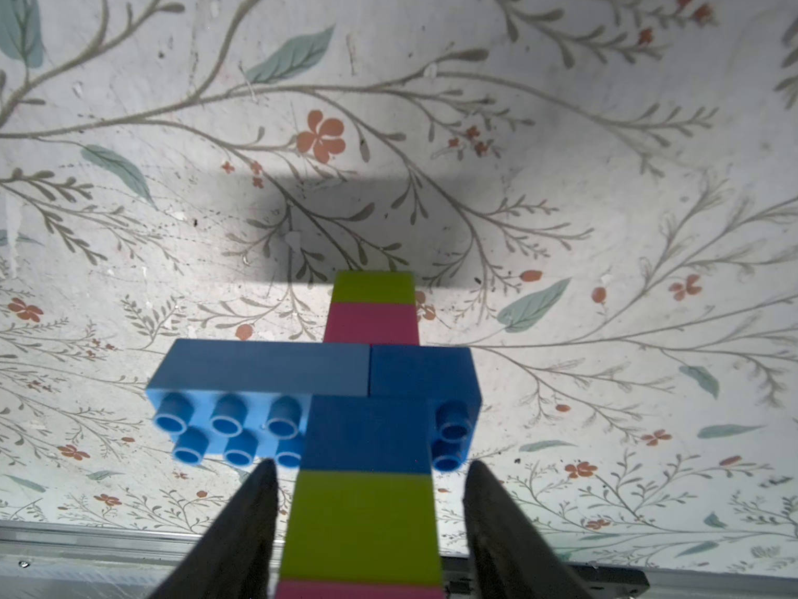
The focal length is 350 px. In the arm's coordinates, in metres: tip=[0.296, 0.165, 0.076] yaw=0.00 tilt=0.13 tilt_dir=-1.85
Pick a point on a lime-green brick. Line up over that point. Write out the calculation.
Lime-green brick: pixel (360, 286)
Spot straight below the gripper: (384, 307)
Offset right in the picture ≈ -0.010 m
Offset up in the picture ≈ 0.018 m
Picture right, in the arm's axes = (cos(yaw), sin(yaw)) = (cos(0.00), sin(0.00)) = (1.000, 0.000)
Picture up, in the arm's axes = (-sin(yaw), cos(yaw)) = (0.000, 1.000)
Move = offset right * picture right + offset up * picture up = -0.010 * (1.000, 0.000) + 0.018 * (0.000, 1.000) = (-0.010, 0.018) m
Target = tip + move = (0.296, 0.165) + (-0.010, 0.018) = (0.286, 0.183) m
Distance to move = sqrt((-0.010)^2 + 0.018^2) = 0.021 m
Lined up before moving (within 0.02 m)? 0.021 >= 0.02, so no
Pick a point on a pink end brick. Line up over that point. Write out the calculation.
Pink end brick: pixel (360, 323)
Spot straight below the gripper: (384, 307)
Offset right in the picture ≈ -0.008 m
Offset up in the picture ≈ 0.017 m (measured in the arm's xy plane; from this camera angle, the point appears below the landing spot)
Picture right, in the arm's axes = (cos(yaw), sin(yaw)) = (cos(0.00), sin(0.00)) = (1.000, 0.000)
Picture up, in the arm's axes = (-sin(yaw), cos(yaw)) = (0.000, 1.000)
Move = offset right * picture right + offset up * picture up = -0.008 * (1.000, 0.000) + 0.017 * (0.000, 1.000) = (-0.008, 0.017) m
Target = tip + move = (0.296, 0.165) + (-0.008, 0.017) = (0.288, 0.182) m
Distance to move = sqrt((-0.008)^2 + 0.017^2) = 0.019 m
Lined up before moving (within 0.02 m)? 0.019 < 0.02, so yes
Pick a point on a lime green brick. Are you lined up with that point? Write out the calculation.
Lime green brick: pixel (360, 535)
Spot straight below the gripper: (384, 307)
Offset right in the picture ≈ -0.003 m
Offset up in the picture ≈ 0.015 m (measured in the arm's xy plane; from this camera angle, the point appears below the landing spot)
Picture right, in the arm's axes = (cos(yaw), sin(yaw)) = (cos(0.00), sin(0.00)) = (1.000, 0.000)
Picture up, in the arm's axes = (-sin(yaw), cos(yaw)) = (0.000, 1.000)
Move = offset right * picture right + offset up * picture up = -0.003 * (1.000, 0.000) + 0.015 * (0.000, 1.000) = (-0.003, 0.015) m
Target = tip + move = (0.296, 0.165) + (-0.003, 0.015) = (0.293, 0.180) m
Distance to move = sqrt((-0.003)^2 + 0.015^2) = 0.015 m
Lined up (within 0.02 m)? 0.015 < 0.02, so yes
